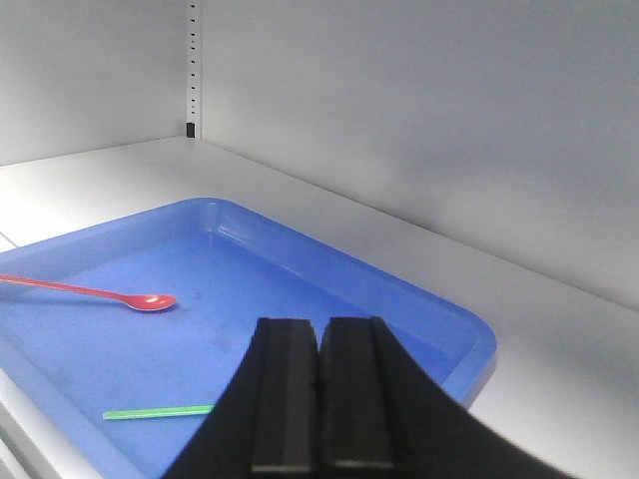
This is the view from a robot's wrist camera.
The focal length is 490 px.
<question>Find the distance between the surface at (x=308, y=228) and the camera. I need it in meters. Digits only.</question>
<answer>0.558</answer>
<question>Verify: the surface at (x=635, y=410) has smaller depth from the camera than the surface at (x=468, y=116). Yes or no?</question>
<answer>Yes.</answer>
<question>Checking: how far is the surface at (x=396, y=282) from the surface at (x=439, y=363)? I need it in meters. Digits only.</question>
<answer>0.074</answer>
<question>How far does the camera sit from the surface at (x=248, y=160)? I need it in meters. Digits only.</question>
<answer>0.748</answer>
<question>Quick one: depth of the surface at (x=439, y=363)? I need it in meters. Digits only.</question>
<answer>0.362</answer>
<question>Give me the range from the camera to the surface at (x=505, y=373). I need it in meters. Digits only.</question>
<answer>0.370</answer>
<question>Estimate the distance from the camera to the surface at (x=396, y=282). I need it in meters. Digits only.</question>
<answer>0.408</answer>
